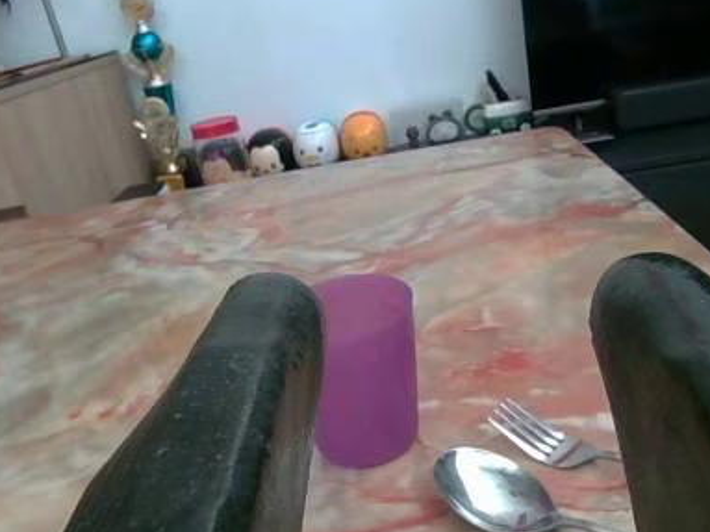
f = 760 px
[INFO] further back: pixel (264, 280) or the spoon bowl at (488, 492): the spoon bowl at (488, 492)
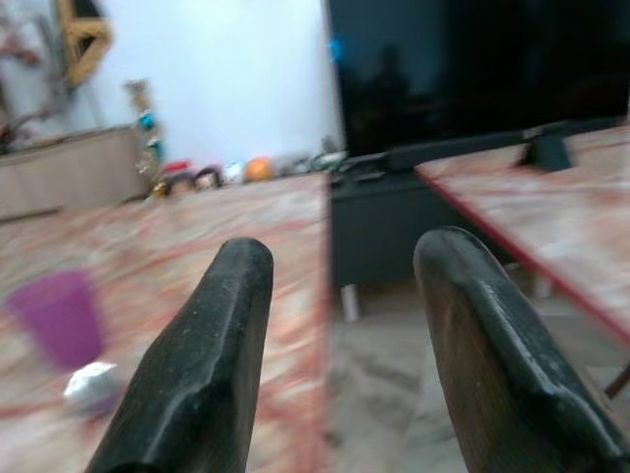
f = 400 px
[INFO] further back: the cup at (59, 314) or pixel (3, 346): pixel (3, 346)
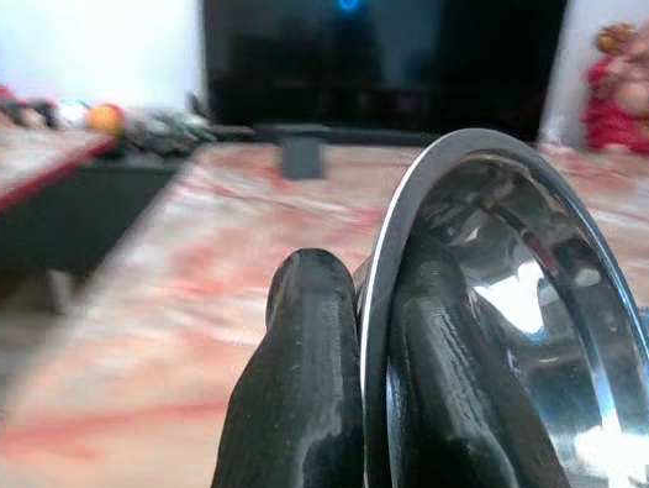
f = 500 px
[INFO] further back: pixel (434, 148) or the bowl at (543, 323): the bowl at (543, 323)
